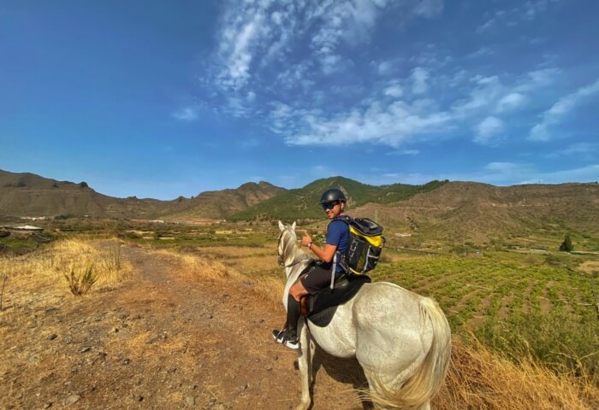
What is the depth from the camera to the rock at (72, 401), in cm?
332.0
